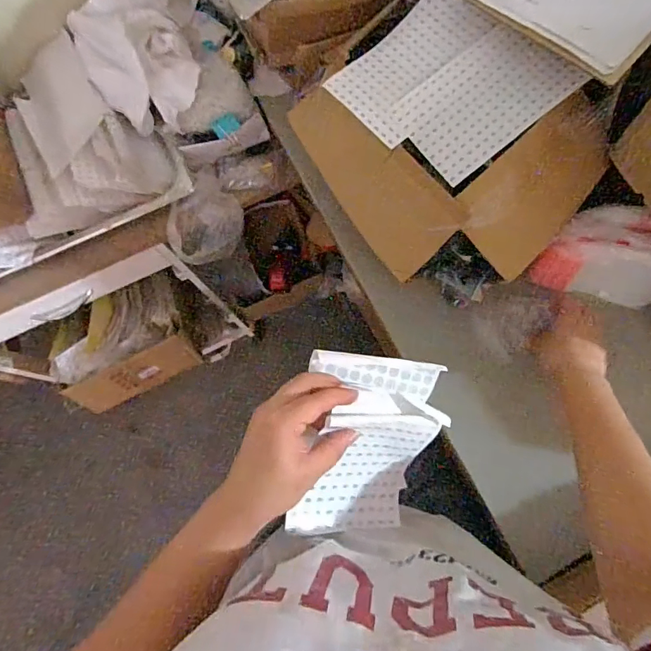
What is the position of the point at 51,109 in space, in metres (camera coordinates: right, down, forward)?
(-0.426, -0.345, 0.727)

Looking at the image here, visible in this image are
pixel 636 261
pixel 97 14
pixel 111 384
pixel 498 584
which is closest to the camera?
pixel 498 584

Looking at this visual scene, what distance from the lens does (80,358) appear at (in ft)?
3.042

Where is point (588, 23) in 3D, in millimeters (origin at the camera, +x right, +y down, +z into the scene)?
(288, -331, 438)

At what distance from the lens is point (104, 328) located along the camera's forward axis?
0.951 meters

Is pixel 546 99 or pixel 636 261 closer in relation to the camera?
pixel 546 99

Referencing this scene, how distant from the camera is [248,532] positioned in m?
0.365

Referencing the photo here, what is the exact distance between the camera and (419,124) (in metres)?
0.500

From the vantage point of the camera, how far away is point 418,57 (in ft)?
1.724

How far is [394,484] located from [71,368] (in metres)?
0.714

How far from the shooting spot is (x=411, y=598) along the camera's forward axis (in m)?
0.324

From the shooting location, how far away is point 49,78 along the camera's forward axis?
28.55 inches

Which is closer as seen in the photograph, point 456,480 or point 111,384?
point 456,480

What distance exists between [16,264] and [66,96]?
0.268 meters

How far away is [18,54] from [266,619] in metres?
0.859

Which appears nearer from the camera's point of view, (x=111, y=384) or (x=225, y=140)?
(x=225, y=140)

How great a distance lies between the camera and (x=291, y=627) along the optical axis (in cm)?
29.0

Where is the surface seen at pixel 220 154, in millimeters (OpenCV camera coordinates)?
(-172, -288, 749)

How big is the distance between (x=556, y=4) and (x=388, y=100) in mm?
212

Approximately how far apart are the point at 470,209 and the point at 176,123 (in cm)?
48.2

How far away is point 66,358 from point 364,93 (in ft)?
2.440

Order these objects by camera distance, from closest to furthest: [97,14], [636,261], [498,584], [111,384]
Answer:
[498,584] → [636,261] → [97,14] → [111,384]

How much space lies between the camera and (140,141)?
72.6 cm
